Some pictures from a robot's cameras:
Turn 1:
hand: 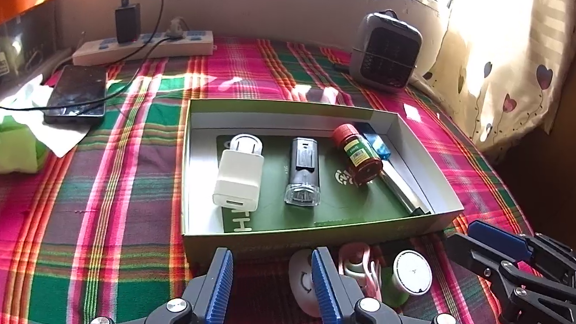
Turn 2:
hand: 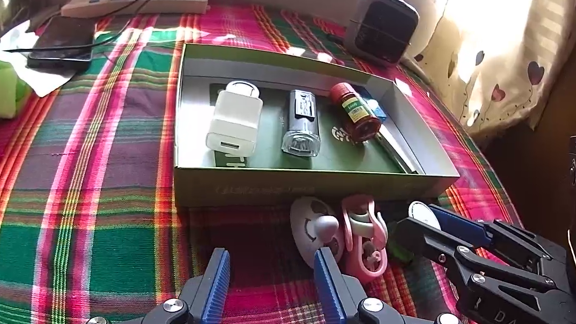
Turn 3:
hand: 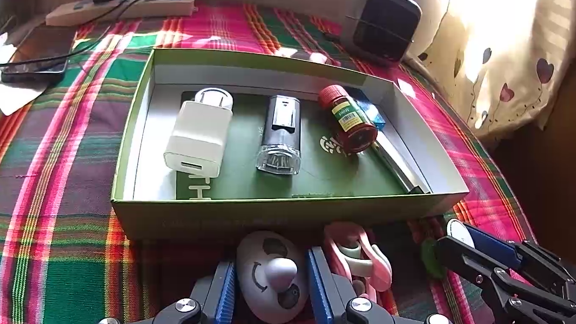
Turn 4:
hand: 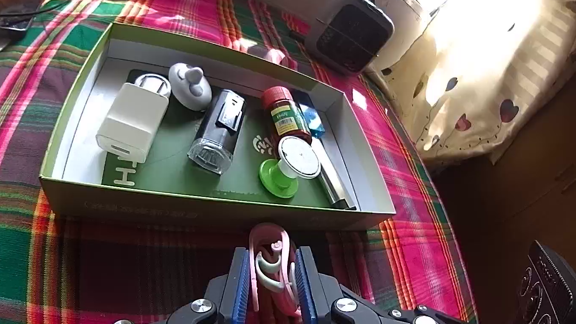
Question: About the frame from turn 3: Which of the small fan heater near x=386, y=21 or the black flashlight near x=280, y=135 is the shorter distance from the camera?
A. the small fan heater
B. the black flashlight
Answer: B

